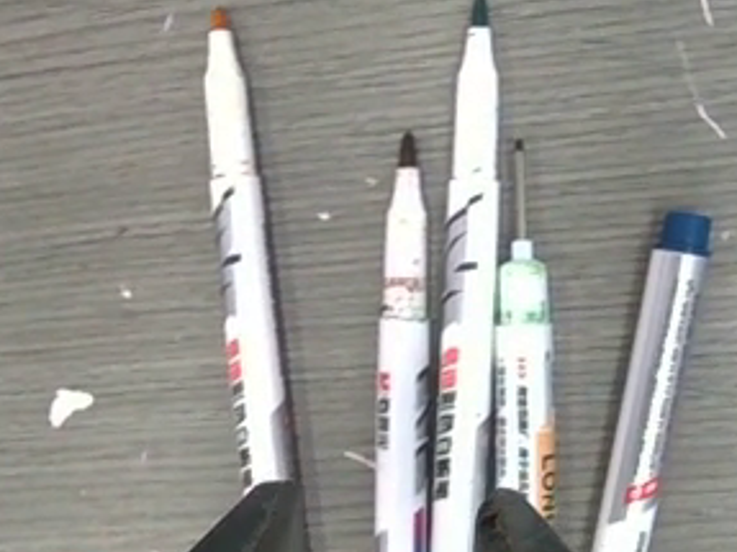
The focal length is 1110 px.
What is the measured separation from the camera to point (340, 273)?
0.738ft

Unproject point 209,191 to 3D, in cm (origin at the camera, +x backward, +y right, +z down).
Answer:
(-23.0, -3.2, -1.7)

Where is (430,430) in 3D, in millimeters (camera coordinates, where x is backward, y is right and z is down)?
(-215, 12, 30)

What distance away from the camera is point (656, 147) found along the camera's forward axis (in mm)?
215

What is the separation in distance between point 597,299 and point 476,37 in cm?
5.5

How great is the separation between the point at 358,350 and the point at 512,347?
32 millimetres

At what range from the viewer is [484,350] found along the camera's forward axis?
21.1cm

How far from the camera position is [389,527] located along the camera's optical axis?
0.214 m

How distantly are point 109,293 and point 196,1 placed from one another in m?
0.062

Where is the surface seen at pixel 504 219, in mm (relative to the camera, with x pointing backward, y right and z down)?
(-219, 27, -11)

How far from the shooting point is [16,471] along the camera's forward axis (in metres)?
0.236

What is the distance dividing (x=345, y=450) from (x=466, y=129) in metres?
0.068

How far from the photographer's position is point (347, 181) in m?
0.225

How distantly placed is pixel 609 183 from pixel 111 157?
0.101 meters

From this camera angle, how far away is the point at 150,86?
0.232 meters

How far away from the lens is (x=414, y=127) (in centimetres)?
22.3

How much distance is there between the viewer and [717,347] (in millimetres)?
213

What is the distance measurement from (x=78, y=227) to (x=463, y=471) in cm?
9.5
